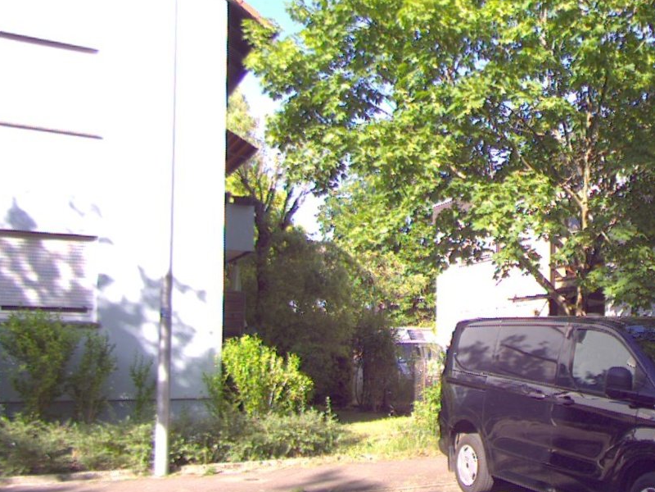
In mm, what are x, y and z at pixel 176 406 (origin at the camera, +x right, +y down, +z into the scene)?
(-1884, 1979, 10759)

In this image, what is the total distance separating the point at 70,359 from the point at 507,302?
15.7m

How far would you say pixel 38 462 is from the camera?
406 inches

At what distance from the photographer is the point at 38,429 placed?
10158mm

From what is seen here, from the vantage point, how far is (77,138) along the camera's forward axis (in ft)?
43.5

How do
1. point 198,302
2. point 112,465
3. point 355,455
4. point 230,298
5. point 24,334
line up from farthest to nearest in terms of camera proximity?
point 230,298 → point 198,302 → point 24,334 → point 355,455 → point 112,465

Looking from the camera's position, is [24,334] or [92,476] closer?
[92,476]

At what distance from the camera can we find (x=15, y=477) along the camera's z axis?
9691 millimetres

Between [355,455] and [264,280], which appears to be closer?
[355,455]

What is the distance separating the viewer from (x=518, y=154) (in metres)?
11.2

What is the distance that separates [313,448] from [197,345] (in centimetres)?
317

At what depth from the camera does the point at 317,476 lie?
940 cm

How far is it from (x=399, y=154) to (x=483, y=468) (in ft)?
11.4

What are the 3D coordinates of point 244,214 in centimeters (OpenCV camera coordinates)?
(-165, -59, 1760)

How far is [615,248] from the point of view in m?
11.0

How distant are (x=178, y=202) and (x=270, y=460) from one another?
15.6ft

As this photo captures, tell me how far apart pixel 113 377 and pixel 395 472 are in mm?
5365

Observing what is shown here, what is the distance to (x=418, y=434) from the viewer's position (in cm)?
1149

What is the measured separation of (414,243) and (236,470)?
33.9 meters

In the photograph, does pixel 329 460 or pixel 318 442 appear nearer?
pixel 329 460

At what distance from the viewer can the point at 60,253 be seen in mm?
13077

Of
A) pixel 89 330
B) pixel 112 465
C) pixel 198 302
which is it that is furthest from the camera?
pixel 198 302

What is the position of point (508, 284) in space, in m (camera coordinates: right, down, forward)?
(5.77, 1.15, 25.42)
